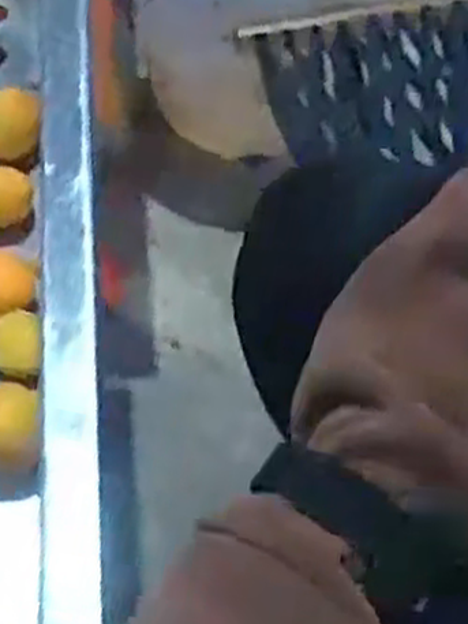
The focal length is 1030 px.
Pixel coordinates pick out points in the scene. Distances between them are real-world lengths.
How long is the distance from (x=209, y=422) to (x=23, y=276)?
17.07 inches

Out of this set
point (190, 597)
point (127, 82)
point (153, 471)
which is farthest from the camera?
point (127, 82)

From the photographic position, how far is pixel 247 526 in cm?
31.6

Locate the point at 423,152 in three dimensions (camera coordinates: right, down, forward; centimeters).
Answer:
(15.0, -12.6, 81.5)

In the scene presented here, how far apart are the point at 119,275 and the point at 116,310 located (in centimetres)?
3.9

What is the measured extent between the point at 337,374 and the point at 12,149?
28.1 centimetres

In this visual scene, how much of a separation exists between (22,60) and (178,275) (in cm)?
39.5

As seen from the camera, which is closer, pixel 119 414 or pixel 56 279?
pixel 56 279

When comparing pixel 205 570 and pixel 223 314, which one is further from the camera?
pixel 223 314

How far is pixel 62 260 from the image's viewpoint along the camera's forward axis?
1.623ft

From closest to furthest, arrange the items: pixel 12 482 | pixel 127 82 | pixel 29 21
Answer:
1. pixel 12 482
2. pixel 29 21
3. pixel 127 82

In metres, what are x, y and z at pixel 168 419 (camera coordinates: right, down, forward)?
(-0.059, 0.097, 0.922)

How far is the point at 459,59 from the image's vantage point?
2.700ft

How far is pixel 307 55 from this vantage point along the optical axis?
83.4 centimetres

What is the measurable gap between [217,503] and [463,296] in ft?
1.893

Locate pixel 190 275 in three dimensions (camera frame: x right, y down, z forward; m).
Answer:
(-0.043, -0.036, 1.016)

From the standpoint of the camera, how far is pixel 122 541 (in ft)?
2.735

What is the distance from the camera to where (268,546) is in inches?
12.31

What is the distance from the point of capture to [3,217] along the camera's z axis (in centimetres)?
55.7

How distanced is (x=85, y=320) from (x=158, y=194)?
1.850ft

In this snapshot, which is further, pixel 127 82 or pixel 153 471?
pixel 127 82

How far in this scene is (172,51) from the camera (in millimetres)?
960

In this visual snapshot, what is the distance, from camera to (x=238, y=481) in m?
0.902
